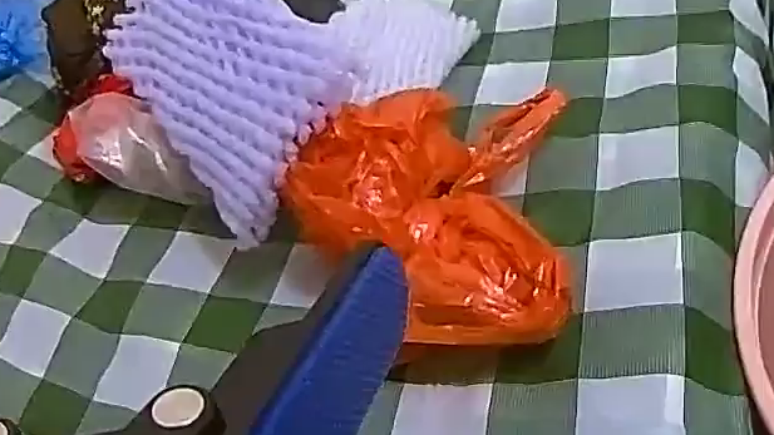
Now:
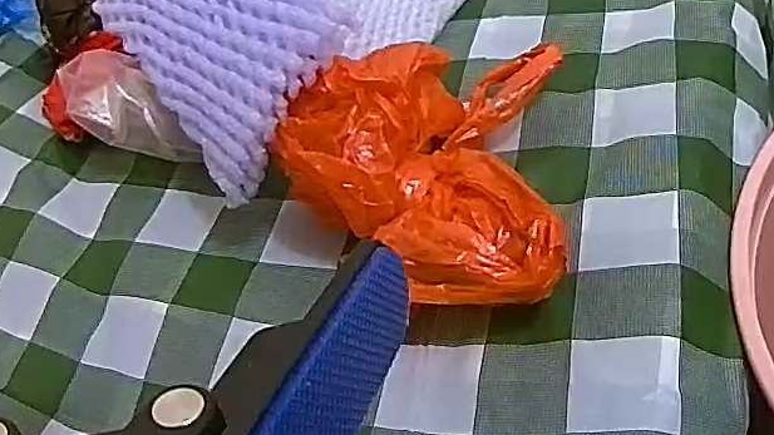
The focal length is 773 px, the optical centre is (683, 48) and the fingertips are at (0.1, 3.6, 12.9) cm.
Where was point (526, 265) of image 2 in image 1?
[532, 306]
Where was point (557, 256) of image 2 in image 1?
[563, 297]
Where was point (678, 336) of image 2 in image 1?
[682, 374]
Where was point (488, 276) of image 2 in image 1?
[495, 317]
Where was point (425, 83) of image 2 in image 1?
[432, 129]
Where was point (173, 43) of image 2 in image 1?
[183, 88]
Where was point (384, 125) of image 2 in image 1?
[392, 171]
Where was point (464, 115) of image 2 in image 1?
[471, 160]
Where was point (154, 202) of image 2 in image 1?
[165, 244]
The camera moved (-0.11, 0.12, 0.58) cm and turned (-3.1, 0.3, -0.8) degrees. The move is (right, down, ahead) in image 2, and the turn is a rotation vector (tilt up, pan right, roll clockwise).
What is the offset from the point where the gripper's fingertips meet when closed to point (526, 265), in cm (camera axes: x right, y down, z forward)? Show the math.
In image 1: (532, 306)
Lens distortion: too large to triangulate
Estimated depth: about 20.9 cm
Right of the camera: about -4.4 cm
Down from the camera: about 6.1 cm
From the fingertips = (right, down, depth) - fingertips = (-4.4, 6.1, 20.9) - (0.1, 3.6, 12.9) = (-4.5, 2.5, 8.0) cm
Between the fingers? no
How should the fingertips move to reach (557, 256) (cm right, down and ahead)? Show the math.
In image 1: (563, 297)
Lens distortion: small
With the camera's turn undone = (563, 297) rotated by (3.1, -0.3, 0.8) degrees = (558, 250)
Parallax in y = 250 - 256 = -6 px, too small to triangulate
Estimated depth: about 21.2 cm
Right of the camera: about -3.6 cm
Down from the camera: about 5.9 cm
From the fingertips = (right, down, depth) - fingertips = (-3.6, 5.9, 21.2) - (0.1, 3.6, 12.9) = (-3.7, 2.3, 8.3) cm
Between the fingers? no
